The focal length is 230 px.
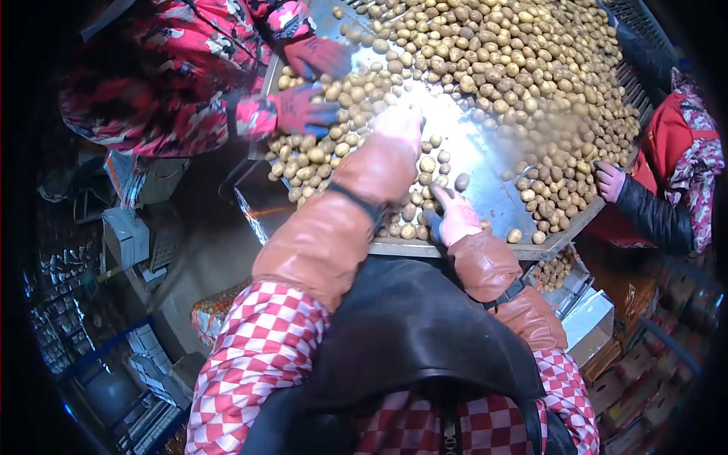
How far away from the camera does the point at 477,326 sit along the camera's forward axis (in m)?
0.210

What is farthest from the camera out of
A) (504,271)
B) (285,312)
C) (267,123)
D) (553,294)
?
(553,294)

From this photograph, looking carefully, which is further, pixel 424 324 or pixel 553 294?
pixel 553 294

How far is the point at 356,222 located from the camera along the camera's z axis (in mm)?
299

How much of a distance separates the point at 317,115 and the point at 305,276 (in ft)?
1.140

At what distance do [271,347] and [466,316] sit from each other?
194mm

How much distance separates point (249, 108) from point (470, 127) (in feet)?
1.552

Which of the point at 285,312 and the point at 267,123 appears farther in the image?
the point at 267,123

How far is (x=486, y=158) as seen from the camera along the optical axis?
0.479 m

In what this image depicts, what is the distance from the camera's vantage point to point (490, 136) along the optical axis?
0.458 metres

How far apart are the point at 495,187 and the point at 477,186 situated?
0.148 feet

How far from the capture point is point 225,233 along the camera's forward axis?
4.421 ft

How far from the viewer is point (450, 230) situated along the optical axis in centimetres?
40.0

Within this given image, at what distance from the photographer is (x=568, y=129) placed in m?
0.373

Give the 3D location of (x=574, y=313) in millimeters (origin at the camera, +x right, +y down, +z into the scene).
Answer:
(720, 315, 589)

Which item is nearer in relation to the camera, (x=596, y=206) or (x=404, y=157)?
(x=404, y=157)

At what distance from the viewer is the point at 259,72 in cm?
45.4

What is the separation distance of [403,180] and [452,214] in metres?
0.126

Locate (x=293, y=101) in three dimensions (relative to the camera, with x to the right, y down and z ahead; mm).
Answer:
(-179, -264, 412)

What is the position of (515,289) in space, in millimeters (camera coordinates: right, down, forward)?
(221, 100, 324)

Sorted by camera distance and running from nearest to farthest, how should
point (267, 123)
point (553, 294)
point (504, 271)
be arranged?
point (504, 271), point (267, 123), point (553, 294)

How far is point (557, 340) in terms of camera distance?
24.5cm

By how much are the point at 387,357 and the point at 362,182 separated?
0.228 meters
